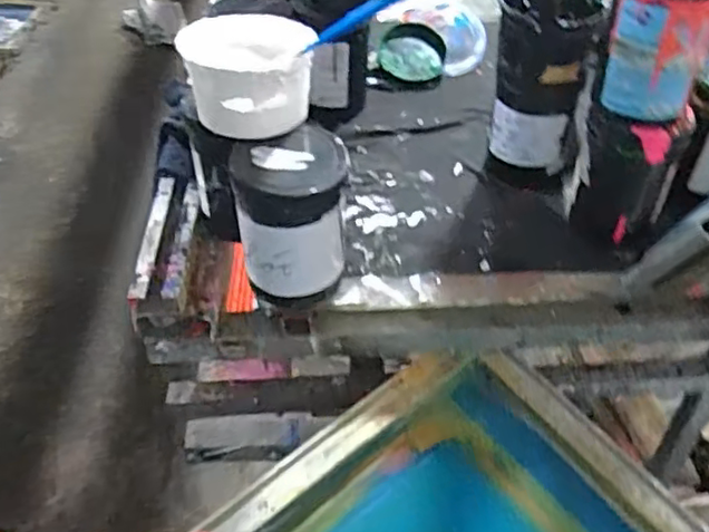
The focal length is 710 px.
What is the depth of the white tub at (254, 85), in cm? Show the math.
Edge pixels: (174, 39), (316, 39)
Physical size ≈ 14.2 cm
Apparent size = 316 - 174 = 142 px
Depth = focal length * physical size / apparent size = 710 * 14.2 / 142 = 71.0 cm
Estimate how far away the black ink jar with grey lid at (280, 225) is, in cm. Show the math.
Edge pixels: (305, 123), (304, 305)
Physical size ≈ 18.6 cm
Apparent size = sqrt((305 - 304)^2 + (305 - 123)^2) = 182 px
Depth = focal length * physical size / apparent size = 710 * 18.6 / 182 = 72.6 cm
